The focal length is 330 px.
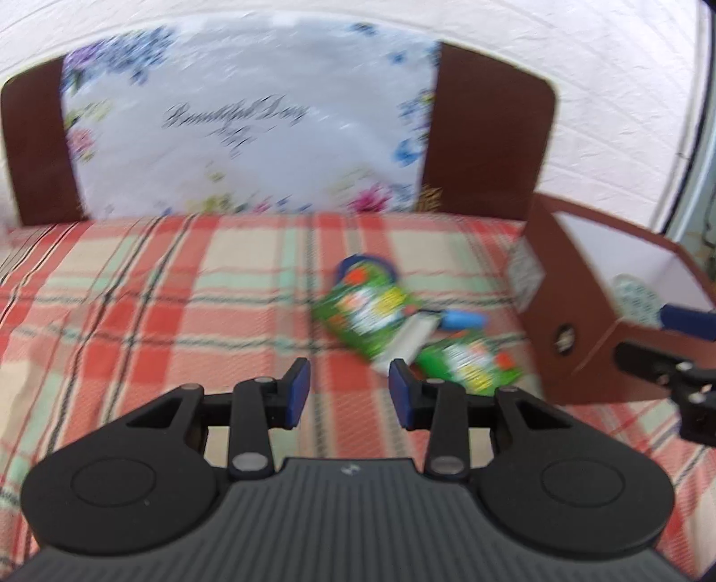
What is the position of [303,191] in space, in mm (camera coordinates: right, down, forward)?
(-56, -119, 399)

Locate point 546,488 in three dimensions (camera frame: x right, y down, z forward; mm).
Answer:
(38, 38, 47)

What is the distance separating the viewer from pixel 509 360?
0.751 ft

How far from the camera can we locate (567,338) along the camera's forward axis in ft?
0.681

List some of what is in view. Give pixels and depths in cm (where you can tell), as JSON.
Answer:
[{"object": "plaid cloth", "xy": [134, 291], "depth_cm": 25.7}, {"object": "box", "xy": [577, 327], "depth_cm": 19.7}, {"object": "blue tape roll", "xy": [384, 263]}]

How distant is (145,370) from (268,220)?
225 millimetres

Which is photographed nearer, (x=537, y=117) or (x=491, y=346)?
(x=491, y=346)

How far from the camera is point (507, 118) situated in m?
0.369

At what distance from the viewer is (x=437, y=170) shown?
16.04 inches

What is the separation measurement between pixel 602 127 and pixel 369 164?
0.430 metres

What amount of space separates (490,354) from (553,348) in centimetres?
5.6

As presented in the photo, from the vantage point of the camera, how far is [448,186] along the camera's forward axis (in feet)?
1.393

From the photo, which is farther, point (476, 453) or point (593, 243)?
point (593, 243)

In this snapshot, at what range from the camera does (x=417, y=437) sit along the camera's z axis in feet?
0.637

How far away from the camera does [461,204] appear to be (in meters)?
0.444

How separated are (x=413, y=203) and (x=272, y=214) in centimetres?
18.6

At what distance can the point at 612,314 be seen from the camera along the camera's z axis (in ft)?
0.522

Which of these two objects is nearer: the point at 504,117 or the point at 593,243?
the point at 593,243
